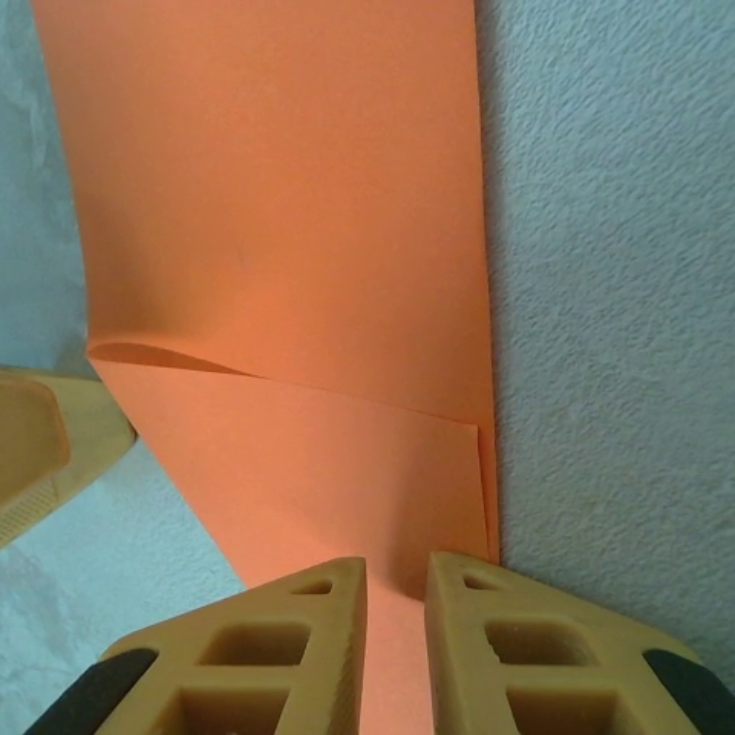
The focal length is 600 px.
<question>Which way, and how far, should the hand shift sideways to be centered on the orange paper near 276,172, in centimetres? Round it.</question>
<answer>Left by 2 cm</answer>
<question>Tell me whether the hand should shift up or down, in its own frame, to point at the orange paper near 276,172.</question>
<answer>Up</answer>
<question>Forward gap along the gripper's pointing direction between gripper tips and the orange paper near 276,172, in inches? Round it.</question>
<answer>About 1 in</answer>
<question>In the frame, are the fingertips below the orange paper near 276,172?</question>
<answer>Yes</answer>
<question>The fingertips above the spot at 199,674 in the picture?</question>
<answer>Yes</answer>
